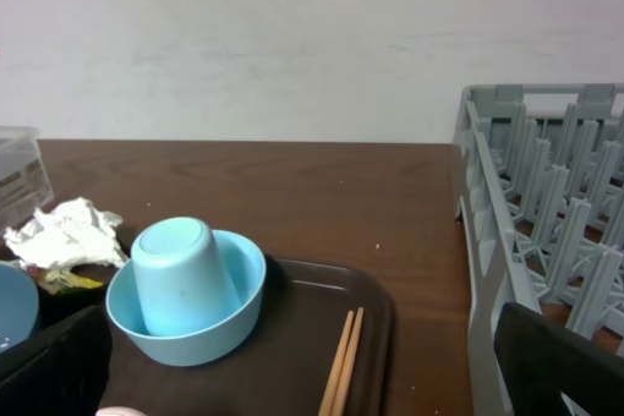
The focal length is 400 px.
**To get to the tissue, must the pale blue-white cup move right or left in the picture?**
Left

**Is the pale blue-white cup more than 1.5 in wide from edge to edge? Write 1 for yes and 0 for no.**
1

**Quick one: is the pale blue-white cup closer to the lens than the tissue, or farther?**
Closer

